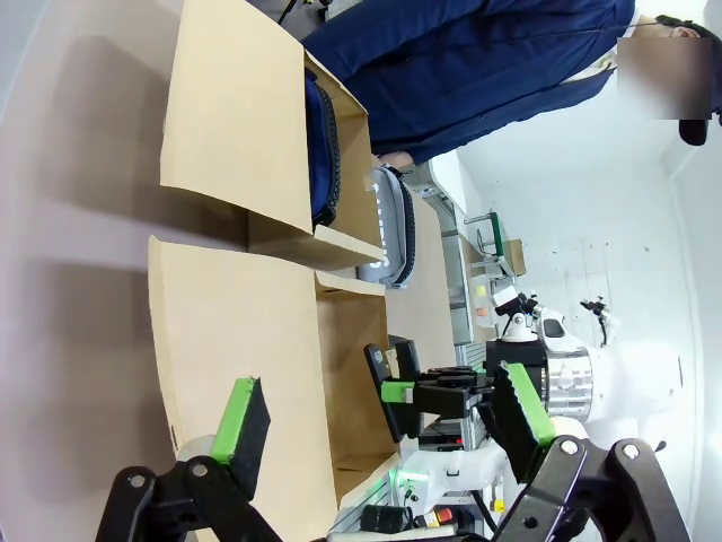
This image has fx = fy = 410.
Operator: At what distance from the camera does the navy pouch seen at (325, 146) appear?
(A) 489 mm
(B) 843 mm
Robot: A
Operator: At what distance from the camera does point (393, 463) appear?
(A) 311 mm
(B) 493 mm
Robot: B
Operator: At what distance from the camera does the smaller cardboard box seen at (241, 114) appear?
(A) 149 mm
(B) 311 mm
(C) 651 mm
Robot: B
